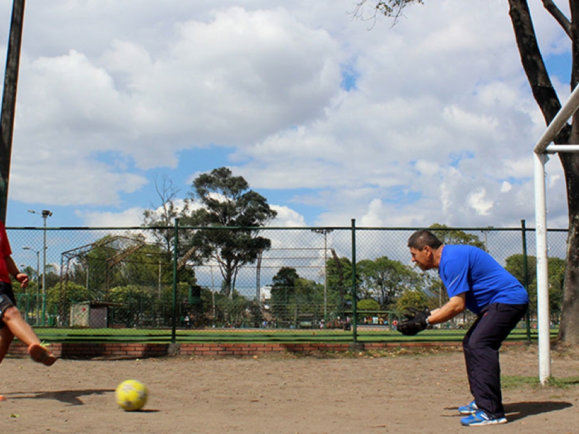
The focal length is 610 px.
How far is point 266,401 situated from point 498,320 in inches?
95.1

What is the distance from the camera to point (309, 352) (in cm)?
953

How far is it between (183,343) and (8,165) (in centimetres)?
383

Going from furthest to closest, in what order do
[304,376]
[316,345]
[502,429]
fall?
[316,345] > [304,376] > [502,429]

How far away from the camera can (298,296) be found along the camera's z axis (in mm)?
10849

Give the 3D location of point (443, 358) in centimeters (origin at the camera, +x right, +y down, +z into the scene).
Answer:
(231, 212, 918)

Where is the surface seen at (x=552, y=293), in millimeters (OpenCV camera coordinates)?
(6459, 1879, 15179)

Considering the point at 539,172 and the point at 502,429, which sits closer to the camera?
the point at 502,429

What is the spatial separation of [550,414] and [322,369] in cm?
392

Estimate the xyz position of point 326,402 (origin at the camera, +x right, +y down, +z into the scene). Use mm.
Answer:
(347, 1750, 5720)

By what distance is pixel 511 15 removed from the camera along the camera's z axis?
34.0ft

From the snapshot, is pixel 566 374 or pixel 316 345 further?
pixel 316 345

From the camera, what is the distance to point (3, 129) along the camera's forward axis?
29.9 ft

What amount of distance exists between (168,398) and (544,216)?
4.19m

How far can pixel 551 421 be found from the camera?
4.42 metres

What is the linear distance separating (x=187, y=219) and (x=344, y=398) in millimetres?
31076

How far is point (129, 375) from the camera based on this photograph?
7528 mm

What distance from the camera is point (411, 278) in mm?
11357

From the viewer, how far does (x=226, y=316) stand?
35.3 ft

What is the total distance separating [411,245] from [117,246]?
9.87 meters

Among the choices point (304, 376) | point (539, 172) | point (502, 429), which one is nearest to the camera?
point (502, 429)

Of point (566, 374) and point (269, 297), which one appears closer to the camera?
point (566, 374)

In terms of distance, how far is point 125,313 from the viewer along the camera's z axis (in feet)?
37.6
